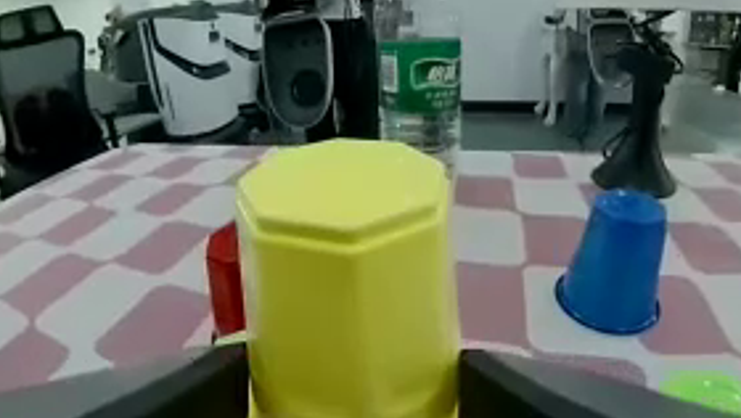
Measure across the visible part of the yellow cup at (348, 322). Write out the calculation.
True span ≈ 4.4 cm
Edges: (251, 326), (457, 318)
Apparent span = √((457 − 251)² + (326 − 318)²) = 206 px
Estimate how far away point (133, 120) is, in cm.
200.5
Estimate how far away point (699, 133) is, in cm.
239.4
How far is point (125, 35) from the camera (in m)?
2.140
